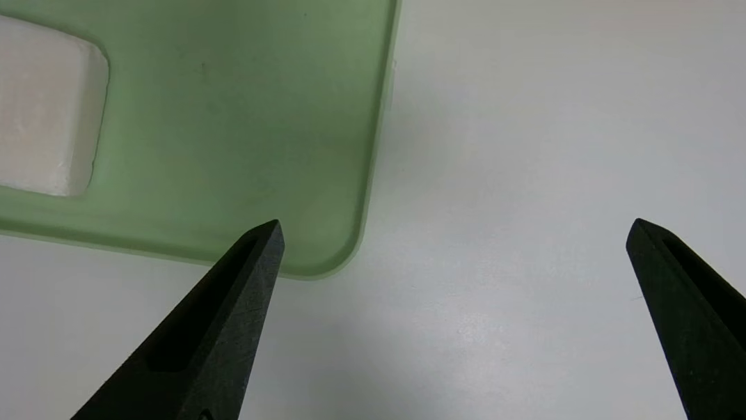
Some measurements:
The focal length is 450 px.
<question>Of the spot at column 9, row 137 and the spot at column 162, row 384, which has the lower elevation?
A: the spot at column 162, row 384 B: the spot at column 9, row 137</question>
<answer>B: the spot at column 9, row 137</answer>
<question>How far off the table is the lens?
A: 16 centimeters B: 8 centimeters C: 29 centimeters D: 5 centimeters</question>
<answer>C: 29 centimeters</answer>
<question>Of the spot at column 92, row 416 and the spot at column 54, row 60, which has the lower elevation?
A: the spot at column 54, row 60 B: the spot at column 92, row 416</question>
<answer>A: the spot at column 54, row 60</answer>
